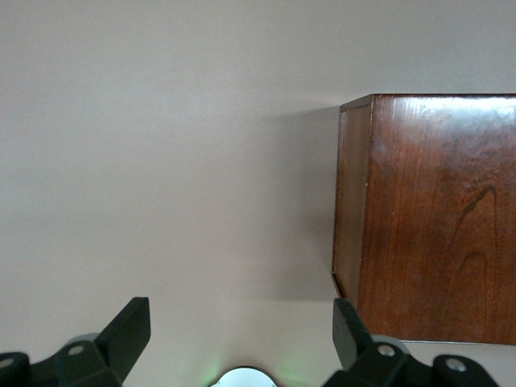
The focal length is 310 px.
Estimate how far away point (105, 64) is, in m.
0.60
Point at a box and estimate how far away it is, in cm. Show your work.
Pixel: (435, 218)
Endpoints: (423, 94), (423, 339)
Size in pixels = 339 - 94 = 245 px
Physical size ≈ 34.0 cm
Distance = focal length * physical size / size in pixels = 310 * 34.0 / 245 = 43.0 cm
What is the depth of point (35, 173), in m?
0.65
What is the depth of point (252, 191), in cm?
63.3
